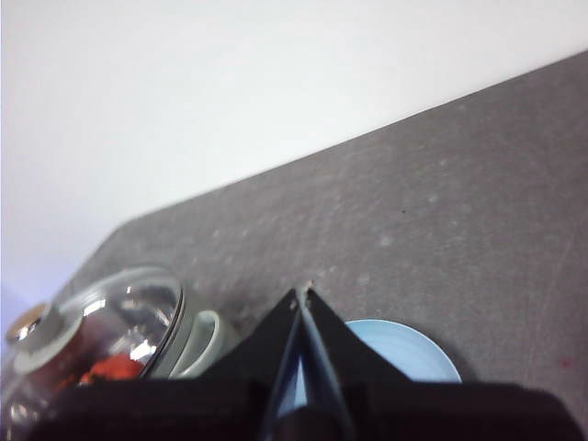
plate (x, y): x=404, y=354
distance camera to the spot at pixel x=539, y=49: 650 millimeters
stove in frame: No
